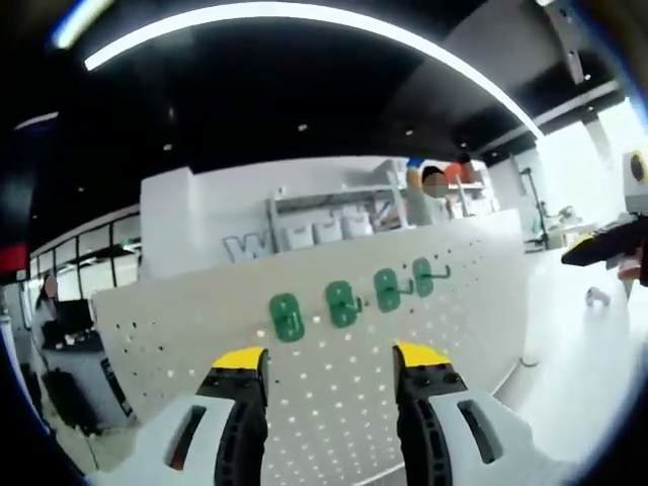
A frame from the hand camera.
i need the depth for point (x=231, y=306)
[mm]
About 166 millimeters
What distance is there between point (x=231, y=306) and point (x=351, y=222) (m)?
About 2.164 meters
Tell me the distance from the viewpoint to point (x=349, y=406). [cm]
About 18.6 centimeters
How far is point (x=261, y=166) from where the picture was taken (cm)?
About 263.9 centimeters
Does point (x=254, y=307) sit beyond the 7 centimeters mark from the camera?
Yes
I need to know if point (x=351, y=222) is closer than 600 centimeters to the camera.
Yes
